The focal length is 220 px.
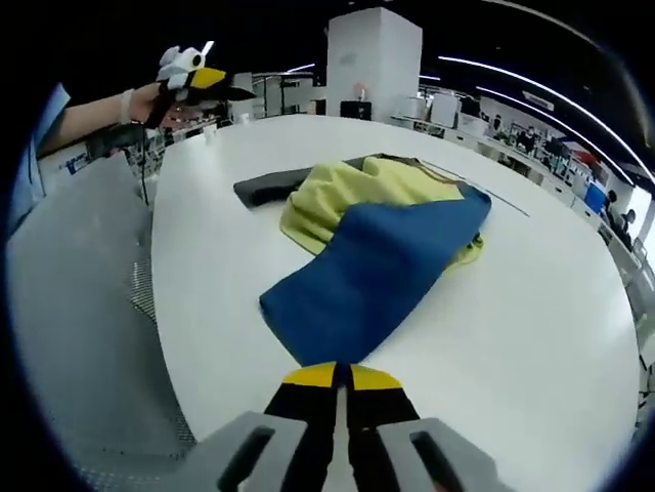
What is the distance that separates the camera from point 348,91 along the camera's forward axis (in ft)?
7.536

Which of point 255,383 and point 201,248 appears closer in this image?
point 255,383

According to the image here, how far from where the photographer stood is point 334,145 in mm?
524

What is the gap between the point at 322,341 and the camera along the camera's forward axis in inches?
5.01

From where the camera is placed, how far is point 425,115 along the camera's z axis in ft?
6.498

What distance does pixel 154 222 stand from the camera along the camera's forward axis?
9.22 inches

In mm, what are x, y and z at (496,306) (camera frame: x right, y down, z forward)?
(140, 39, 151)

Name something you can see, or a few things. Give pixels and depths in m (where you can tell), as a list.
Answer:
- garment (379, 246): 0.162 m
- white table (553, 308)

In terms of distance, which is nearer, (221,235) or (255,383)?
(255,383)

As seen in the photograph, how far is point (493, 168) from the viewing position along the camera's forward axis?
57.8cm

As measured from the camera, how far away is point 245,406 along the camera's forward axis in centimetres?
9.4

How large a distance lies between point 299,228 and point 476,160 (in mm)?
766

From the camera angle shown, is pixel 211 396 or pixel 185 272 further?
pixel 185 272

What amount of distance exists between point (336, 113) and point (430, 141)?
2.585 m

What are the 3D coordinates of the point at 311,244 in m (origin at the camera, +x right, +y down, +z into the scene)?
(-0.024, -0.017, 0.197)

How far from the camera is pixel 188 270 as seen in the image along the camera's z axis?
170 millimetres

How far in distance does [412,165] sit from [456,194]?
0.418 feet

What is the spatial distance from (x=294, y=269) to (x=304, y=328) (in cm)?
5.9
